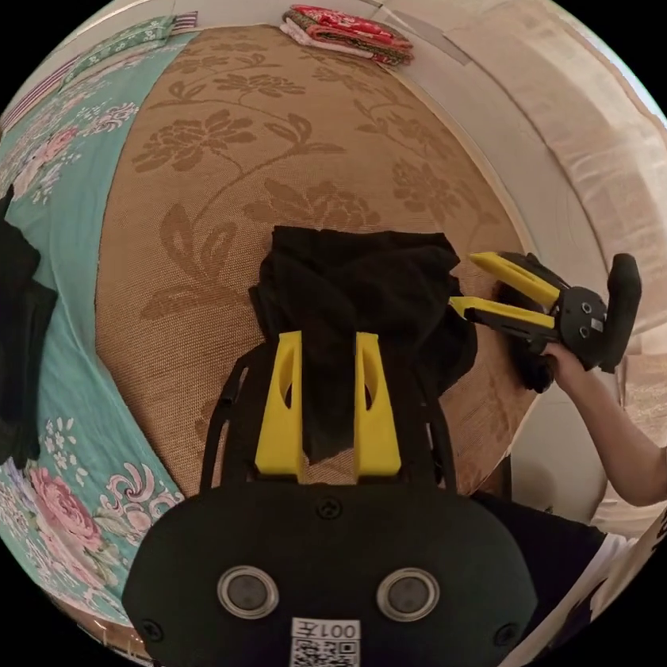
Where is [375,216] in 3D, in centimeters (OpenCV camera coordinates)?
(6.8, -18.9, 33.2)

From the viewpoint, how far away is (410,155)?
0.412 metres

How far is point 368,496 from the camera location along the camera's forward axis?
0.161 feet

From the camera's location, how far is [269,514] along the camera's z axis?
44mm

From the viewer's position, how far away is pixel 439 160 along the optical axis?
18.02 inches

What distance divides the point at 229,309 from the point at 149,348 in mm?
102

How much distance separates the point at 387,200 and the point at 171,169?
36.0cm

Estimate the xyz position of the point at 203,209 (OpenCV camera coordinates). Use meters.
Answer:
(-0.170, -0.163, 0.239)

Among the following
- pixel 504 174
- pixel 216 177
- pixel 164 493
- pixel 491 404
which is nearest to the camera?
pixel 164 493

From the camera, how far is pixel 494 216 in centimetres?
50.5

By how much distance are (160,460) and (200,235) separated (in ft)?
0.871

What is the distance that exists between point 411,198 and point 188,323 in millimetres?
429

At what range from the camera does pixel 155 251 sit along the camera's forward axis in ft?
0.686

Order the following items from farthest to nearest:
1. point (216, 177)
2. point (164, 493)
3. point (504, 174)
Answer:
point (504, 174)
point (216, 177)
point (164, 493)

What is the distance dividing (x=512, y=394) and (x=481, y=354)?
0.154 meters

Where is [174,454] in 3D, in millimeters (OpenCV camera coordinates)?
(-171, 129, 181)

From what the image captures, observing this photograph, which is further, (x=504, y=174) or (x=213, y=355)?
(x=504, y=174)

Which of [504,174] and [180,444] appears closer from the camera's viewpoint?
[180,444]

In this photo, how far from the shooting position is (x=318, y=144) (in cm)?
32.4

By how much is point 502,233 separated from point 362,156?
46.2 centimetres

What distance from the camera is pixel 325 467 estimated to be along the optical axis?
23.8 cm

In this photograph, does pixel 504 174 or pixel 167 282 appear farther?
pixel 504 174

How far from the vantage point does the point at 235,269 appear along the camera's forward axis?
243 millimetres
